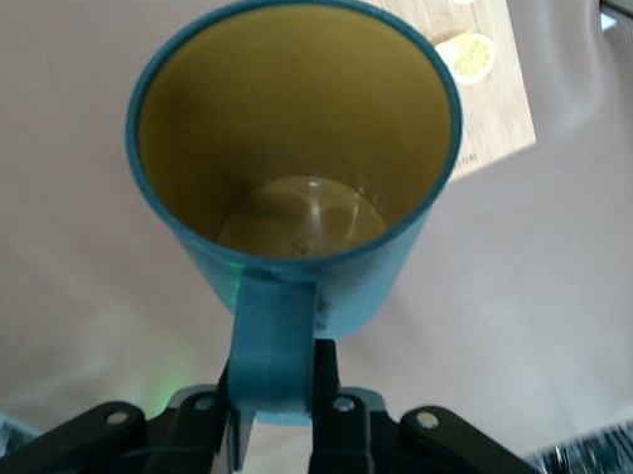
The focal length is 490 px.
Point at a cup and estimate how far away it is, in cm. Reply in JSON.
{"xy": [293, 121], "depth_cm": 17.6}
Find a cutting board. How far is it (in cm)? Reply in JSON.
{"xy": [497, 124], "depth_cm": 64.5}
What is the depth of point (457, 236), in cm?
77.9
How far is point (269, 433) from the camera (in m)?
1.05
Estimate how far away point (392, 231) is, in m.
0.11
